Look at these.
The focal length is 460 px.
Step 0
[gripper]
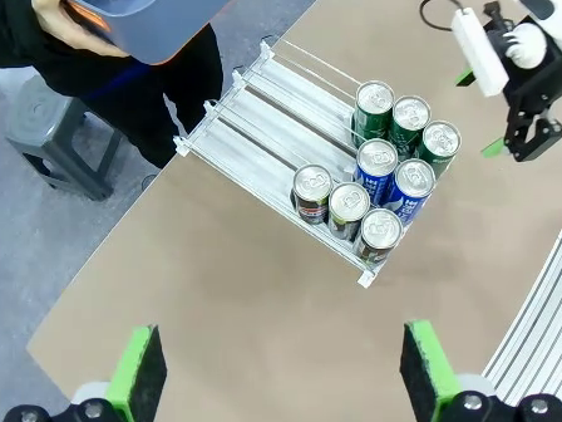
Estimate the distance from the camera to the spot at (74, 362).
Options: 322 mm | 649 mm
649 mm
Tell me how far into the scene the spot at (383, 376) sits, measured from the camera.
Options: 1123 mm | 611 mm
611 mm
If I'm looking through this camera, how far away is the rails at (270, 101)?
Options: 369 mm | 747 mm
747 mm
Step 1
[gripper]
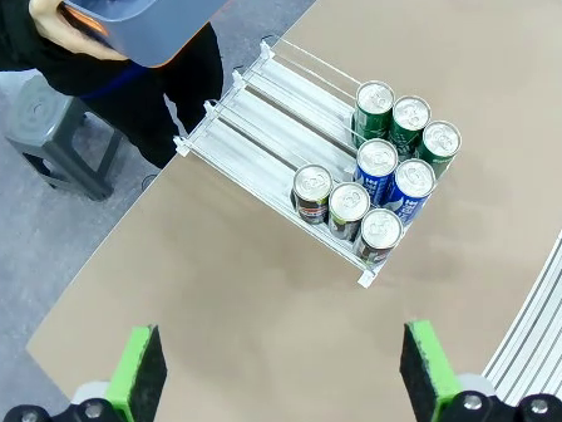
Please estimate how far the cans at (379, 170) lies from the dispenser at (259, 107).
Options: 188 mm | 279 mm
279 mm
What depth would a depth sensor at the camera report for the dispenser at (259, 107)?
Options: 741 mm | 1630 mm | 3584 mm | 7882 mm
741 mm
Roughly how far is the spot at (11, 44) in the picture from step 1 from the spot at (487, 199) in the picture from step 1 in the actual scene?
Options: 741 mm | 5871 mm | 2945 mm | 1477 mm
741 mm
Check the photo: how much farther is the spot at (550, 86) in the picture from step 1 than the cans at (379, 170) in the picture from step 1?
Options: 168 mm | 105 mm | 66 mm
168 mm
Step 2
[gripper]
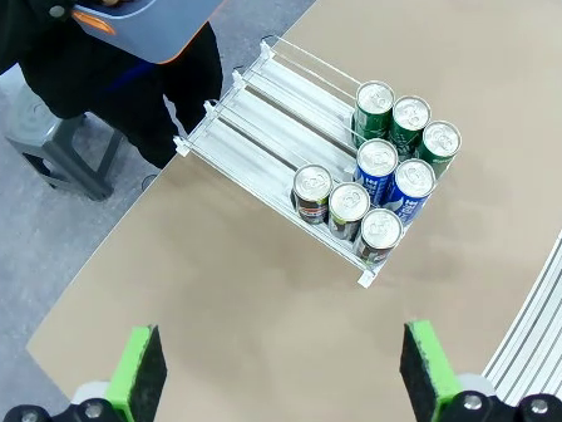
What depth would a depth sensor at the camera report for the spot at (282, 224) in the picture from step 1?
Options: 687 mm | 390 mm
687 mm
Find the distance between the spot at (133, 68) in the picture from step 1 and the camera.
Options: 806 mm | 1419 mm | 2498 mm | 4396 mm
806 mm
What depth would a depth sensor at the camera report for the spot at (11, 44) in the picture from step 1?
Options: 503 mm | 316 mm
503 mm
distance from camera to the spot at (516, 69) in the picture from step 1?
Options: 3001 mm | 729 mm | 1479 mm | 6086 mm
729 mm
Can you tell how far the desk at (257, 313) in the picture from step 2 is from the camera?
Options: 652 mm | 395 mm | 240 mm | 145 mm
652 mm
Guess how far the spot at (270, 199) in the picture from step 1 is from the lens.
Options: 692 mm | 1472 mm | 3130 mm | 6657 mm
692 mm
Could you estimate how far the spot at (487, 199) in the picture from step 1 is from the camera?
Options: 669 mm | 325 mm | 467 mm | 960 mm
669 mm
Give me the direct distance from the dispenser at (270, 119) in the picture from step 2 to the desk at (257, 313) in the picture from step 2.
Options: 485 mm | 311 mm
311 mm
